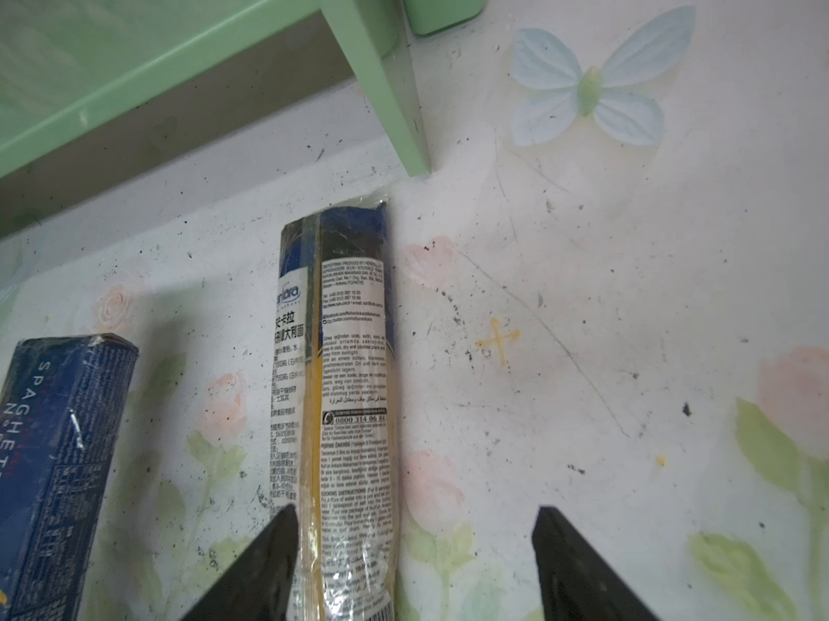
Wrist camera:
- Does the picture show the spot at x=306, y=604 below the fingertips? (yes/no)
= yes
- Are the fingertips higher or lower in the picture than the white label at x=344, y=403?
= lower
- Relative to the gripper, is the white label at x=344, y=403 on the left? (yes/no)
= yes
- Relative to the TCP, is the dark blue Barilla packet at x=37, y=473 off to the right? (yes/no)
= no
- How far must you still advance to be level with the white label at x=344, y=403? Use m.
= 0.086
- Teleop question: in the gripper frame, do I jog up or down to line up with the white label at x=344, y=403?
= down
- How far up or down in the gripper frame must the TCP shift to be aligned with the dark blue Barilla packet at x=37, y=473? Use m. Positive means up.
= -0.064
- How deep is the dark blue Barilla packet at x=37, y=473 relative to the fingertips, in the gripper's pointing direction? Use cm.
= 7.1
